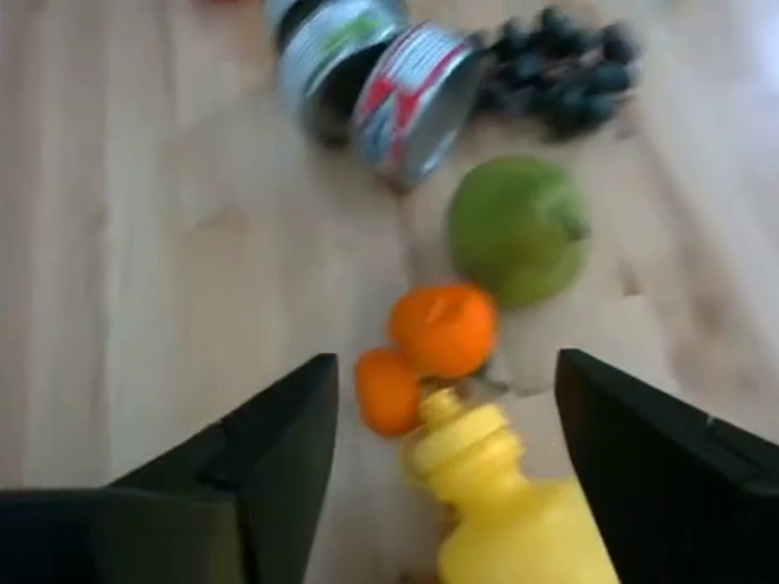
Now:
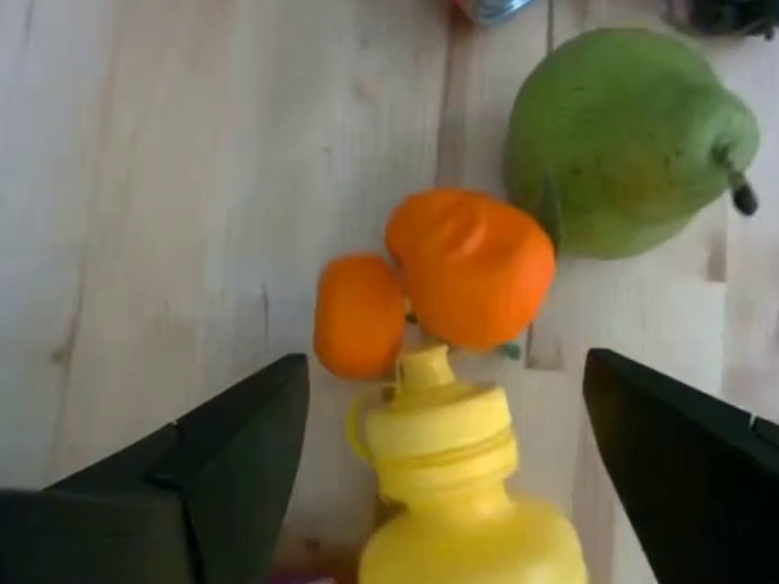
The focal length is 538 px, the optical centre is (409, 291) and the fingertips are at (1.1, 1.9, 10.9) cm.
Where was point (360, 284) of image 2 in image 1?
[381, 368]
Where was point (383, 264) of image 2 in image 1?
[393, 350]
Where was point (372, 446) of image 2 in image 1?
[418, 468]
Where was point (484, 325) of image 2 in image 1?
[461, 360]
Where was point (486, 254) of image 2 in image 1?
[447, 314]
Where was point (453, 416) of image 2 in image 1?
[465, 424]
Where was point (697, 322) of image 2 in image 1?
[632, 327]
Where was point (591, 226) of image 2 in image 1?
[517, 280]
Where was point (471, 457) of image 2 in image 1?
[485, 447]
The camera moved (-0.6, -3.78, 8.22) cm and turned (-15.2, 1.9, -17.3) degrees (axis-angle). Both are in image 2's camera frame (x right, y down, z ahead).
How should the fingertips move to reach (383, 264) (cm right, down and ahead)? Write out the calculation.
Match in image 1: (393, 350)
Lens distortion: small
With the camera's turn undone = (393, 350) rotated by (15.2, -1.9, 17.3) degrees = (380, 198)
Shift in y = 198 - 264 = -66 px
Pixels from centre = 198 - 291 = -93 px
Depth = (focal length * move down - pixels from centre * move ahead) / shift = (538 * (-3.78) - (-93) * 8.22) / (-66) = (-2033.64 - (-764.46)) / (-66) = -1269.18 / (-66) = 19.2 cm
Right of the camera = (x - centre x) * depth / focal length = (383 - 409) * 19.2 / 538 = -0.9 cm
Down from the camera = (y - centre y) * depth / focal length = (264 - 291) * 19.2 / 538 = -1.0 cm
Offset = (right, down, depth) - fingertips = (-0.9, -1.0, 19.2) - (1.1, 1.9, 10.9) = (-2.0, -2.9, 8.3) cm
Between the fingers? no
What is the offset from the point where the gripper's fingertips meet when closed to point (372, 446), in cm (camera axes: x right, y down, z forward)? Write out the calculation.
Match in image 1: (418, 468)
Lens distortion: small
With the camera's turn undone = (418, 468) rotated by (15.2, -1.9, 17.3) degrees = (371, 314)
Shift in y = 314 - 446 = -132 px
Pixels from centre = 314 - 291 = 23 px
Depth = (focal length * move down - pixels from centre * move ahead) / shift = (538 * (-3.78) - 23 * 8.22) / (-132) = (-2033.64 - 189.06) / (-132) = -2222.7 / (-132) = 16.8 cm
Right of the camera = (x - centre x) * depth / focal length = (372 - 409) * 16.8 / 538 = -1.2 cm
Down from the camera = (y - centre y) * depth / focal length = (446 - 291) * 16.8 / 538 = 4.8 cm
Offset = (right, down, depth) - fingertips = (-1.2, 4.8, 16.8) - (1.1, 1.9, 10.9) = (-2.3, 2.9, 5.9) cm
Between the fingers? no
